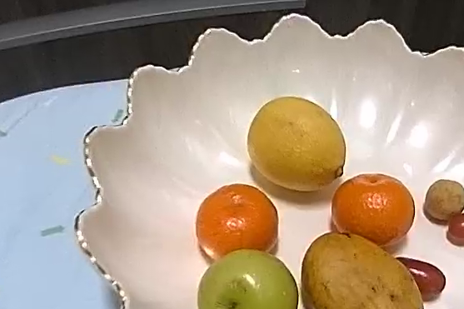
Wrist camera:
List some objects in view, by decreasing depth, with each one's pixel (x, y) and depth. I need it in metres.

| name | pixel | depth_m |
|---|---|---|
| yellow lemon | [294, 143] | 0.285 |
| red date | [430, 280] | 0.251 |

